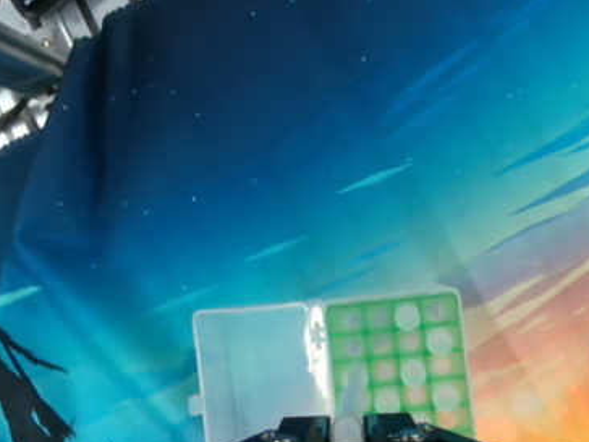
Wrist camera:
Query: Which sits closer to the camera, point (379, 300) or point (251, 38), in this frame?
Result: point (379, 300)
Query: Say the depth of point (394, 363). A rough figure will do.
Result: about 0.45 meters
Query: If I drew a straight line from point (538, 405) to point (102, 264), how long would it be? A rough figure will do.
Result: about 0.37 meters
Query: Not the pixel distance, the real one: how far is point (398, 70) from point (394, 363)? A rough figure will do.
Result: about 0.25 meters
